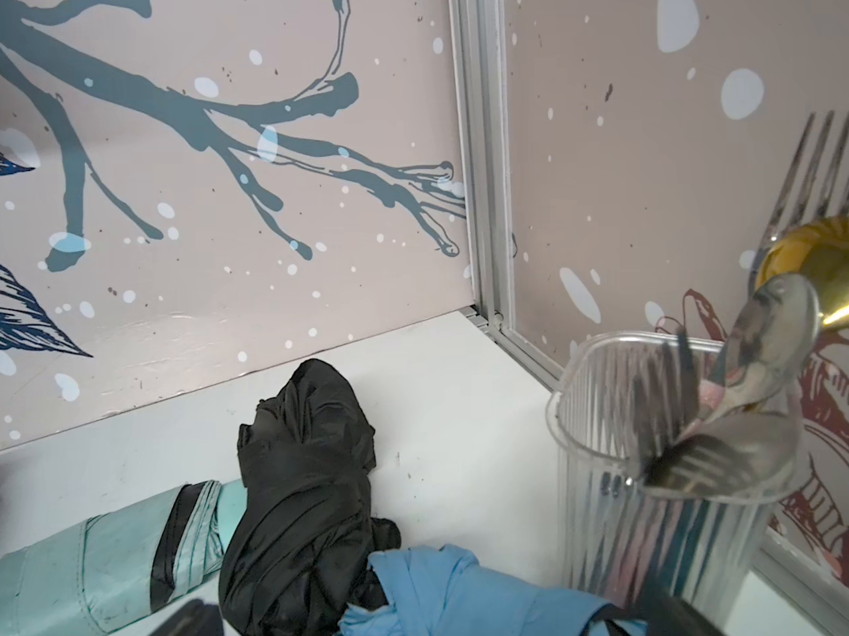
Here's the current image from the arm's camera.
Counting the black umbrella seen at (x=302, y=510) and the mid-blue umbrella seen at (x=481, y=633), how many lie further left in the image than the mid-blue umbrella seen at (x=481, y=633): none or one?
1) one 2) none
1
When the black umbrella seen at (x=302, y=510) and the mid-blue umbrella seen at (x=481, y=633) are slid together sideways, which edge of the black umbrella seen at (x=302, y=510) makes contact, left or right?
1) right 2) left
1
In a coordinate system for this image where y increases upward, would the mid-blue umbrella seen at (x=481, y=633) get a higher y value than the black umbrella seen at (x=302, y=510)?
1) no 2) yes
1
